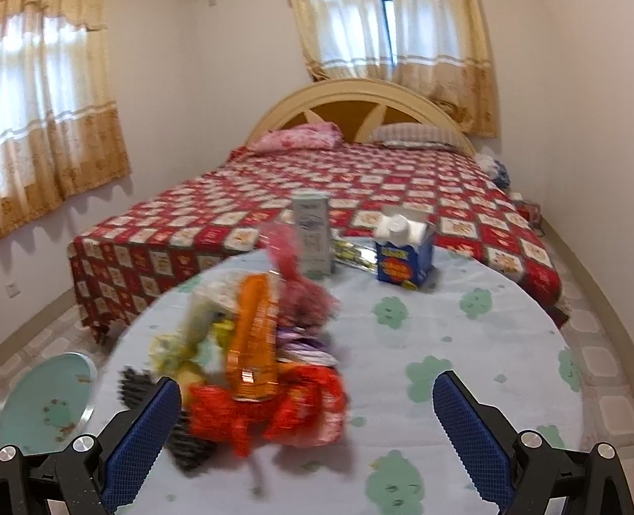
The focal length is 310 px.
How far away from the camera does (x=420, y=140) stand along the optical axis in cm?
193.1

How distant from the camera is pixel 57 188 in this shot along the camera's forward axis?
4.865 feet

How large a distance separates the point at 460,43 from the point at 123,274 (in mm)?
2615

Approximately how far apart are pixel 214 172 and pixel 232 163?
332 millimetres

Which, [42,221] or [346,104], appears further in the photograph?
[346,104]

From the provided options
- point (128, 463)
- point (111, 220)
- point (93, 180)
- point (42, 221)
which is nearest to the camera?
point (128, 463)

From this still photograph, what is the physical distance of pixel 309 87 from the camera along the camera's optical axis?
2342mm

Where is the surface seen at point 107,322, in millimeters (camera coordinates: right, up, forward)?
(-990, -284, 1221)

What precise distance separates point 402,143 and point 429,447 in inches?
79.61

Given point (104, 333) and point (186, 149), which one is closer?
point (104, 333)

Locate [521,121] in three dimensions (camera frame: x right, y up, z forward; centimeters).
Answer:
(160.4, 111.0, 191.9)

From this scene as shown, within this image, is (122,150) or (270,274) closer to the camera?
(270,274)

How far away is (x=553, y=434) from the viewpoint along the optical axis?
0.609 ft

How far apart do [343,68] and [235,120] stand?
110.8cm

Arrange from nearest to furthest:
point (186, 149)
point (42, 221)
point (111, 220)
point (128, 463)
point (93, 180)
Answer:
point (128, 463) < point (111, 220) < point (42, 221) < point (93, 180) < point (186, 149)

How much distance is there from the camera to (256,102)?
2568 millimetres

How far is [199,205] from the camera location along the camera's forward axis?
1.072 meters

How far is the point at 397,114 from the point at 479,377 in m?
2.346

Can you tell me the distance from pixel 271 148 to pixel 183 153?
3.552 ft

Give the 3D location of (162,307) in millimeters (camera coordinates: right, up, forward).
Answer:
(-241, -73, 443)

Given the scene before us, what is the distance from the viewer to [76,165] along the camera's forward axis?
1603mm

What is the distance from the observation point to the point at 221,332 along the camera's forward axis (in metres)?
0.326

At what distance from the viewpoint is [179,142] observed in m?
2.610
